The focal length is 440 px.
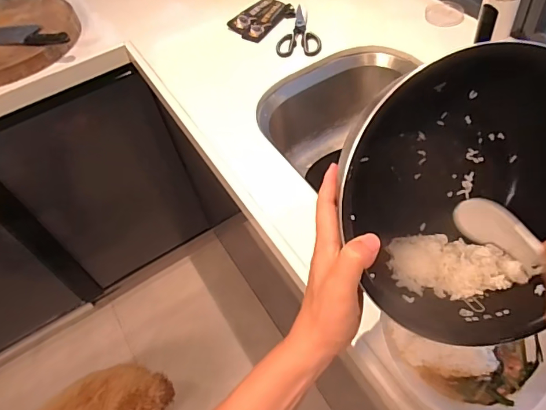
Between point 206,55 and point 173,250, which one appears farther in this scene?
point 173,250

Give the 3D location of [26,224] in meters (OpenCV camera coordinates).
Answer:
(-0.689, 0.049, 1.293)

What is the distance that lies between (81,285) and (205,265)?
1.396ft

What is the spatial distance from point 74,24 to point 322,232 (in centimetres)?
98.7

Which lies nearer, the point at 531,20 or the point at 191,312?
the point at 531,20

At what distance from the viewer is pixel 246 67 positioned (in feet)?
5.126

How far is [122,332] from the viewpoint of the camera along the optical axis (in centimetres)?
162.8

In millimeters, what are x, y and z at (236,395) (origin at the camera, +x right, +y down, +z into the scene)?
(-26, 145, 351)

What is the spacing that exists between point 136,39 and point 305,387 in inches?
54.96

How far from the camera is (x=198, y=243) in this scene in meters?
1.689

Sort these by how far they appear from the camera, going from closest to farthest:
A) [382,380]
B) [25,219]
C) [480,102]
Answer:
[480,102]
[382,380]
[25,219]

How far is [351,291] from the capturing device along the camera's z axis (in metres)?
0.313

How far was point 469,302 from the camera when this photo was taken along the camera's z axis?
39.1cm

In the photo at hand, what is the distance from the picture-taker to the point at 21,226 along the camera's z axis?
4.202ft

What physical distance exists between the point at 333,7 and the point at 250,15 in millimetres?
240

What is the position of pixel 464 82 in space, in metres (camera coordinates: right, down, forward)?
(0.182, -0.117, 0.394)

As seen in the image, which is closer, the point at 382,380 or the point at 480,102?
the point at 480,102

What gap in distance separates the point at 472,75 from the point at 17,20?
45.60 inches

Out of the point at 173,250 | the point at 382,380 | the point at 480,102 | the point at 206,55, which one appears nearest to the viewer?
the point at 480,102

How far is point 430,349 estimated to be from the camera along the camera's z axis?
0.482m

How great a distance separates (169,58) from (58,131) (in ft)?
1.780

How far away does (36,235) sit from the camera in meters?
1.353

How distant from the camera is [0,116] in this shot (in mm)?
1021
